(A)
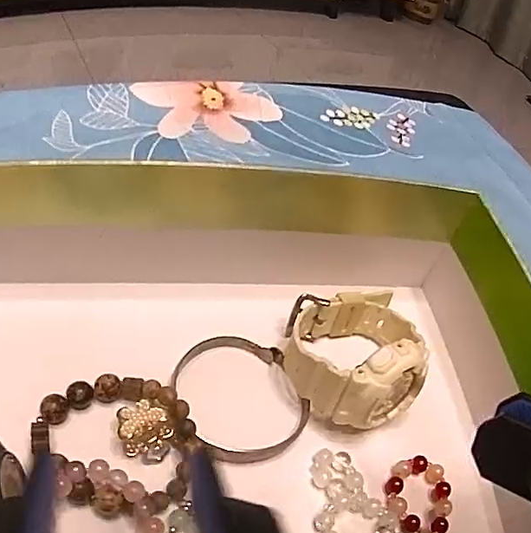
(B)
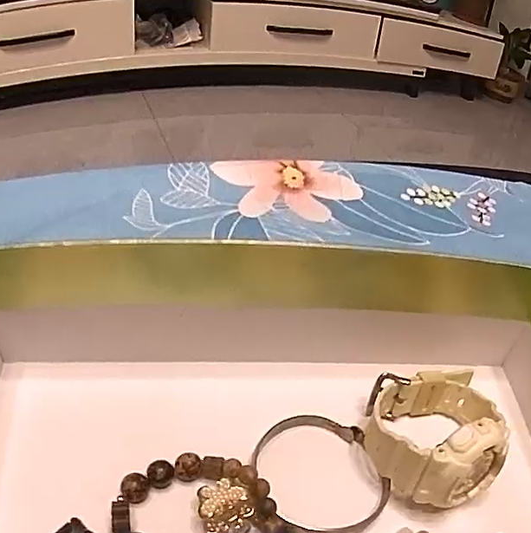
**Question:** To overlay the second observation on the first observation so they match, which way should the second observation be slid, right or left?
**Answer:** left

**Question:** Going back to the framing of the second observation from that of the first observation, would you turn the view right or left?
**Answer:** left

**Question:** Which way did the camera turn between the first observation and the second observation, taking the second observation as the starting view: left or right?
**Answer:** right

